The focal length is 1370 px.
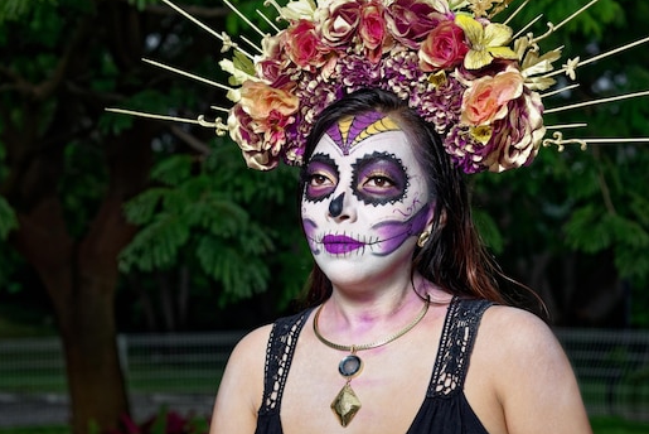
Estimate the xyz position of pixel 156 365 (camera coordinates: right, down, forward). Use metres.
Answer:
(-1.76, 1.55, 14.43)

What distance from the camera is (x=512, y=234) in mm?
12567

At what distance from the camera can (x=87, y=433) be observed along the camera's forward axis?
9.09m

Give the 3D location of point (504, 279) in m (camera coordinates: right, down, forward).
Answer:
(0.47, 0.16, 3.62)

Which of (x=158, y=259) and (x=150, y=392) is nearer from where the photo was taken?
(x=158, y=259)

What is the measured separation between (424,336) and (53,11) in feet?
16.1

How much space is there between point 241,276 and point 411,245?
3735 millimetres

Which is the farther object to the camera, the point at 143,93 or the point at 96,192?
the point at 96,192

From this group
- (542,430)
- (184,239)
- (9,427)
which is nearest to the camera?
(542,430)

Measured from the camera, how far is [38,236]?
8.99 metres

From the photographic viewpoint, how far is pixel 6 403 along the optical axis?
46.8 feet

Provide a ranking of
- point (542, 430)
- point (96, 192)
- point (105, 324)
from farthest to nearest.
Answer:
point (96, 192), point (105, 324), point (542, 430)

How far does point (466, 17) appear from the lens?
3.29 metres

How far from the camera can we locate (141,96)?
7.72m

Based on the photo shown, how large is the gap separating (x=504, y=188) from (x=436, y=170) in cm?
676

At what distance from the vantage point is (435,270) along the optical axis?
11.3 ft

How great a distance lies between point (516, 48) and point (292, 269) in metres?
4.53

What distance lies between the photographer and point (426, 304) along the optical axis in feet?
11.0

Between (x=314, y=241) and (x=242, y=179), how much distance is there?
3.70m

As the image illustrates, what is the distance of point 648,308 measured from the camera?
16954 millimetres

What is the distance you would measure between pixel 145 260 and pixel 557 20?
7.81 ft

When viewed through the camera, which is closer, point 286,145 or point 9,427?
point 286,145

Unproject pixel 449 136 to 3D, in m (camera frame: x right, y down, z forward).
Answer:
(0.31, -0.20, 3.37)
